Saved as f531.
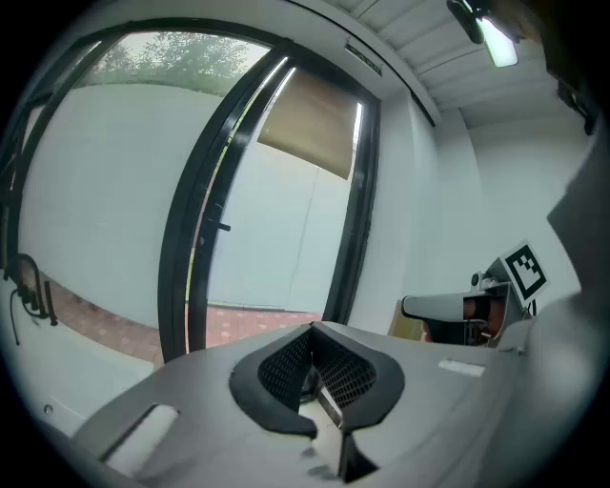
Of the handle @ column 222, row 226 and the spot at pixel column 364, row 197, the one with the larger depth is the spot at pixel column 364, row 197.
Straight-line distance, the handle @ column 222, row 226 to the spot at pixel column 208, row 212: 8.8 cm.
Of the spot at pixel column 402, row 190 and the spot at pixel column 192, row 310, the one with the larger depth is the spot at pixel column 402, row 190.
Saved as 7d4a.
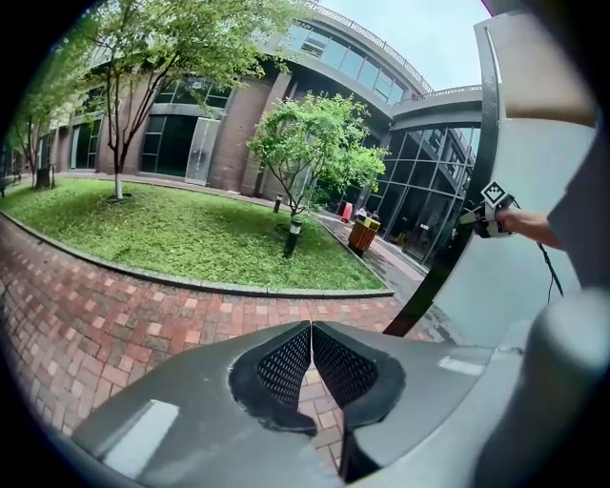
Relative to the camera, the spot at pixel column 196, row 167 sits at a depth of 432.2 cm.
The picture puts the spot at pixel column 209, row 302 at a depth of 96.0 cm.
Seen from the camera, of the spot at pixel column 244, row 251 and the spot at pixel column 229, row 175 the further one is the spot at pixel column 229, row 175.
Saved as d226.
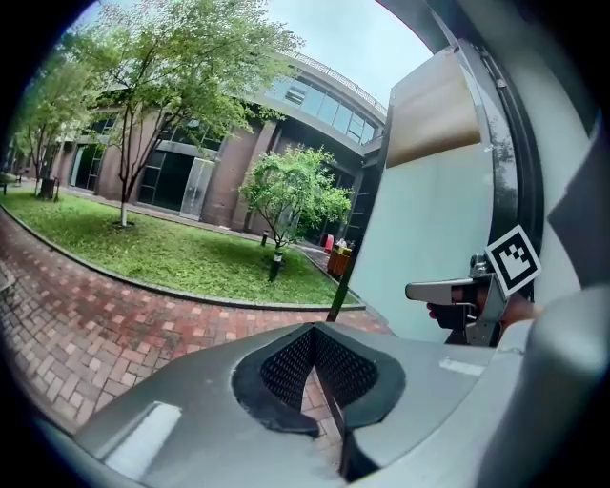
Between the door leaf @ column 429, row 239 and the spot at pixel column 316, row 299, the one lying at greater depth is the spot at pixel column 316, row 299.
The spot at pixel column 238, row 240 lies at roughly 420.6 cm from the camera.
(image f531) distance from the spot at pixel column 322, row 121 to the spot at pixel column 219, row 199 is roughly 81.4 cm
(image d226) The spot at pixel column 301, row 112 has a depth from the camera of 491.6 cm.
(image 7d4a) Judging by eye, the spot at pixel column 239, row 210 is 315.9 cm from the camera.
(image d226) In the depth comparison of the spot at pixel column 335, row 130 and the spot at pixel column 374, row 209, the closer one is the spot at pixel column 374, row 209.
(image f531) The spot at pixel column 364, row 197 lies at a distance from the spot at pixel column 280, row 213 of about 54.7 cm.
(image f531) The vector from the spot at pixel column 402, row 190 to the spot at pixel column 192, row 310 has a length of 125.6 cm.
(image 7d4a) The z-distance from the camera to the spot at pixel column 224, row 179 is 479.9 cm.
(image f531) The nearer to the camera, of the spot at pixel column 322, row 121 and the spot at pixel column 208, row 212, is the spot at pixel column 208, row 212.
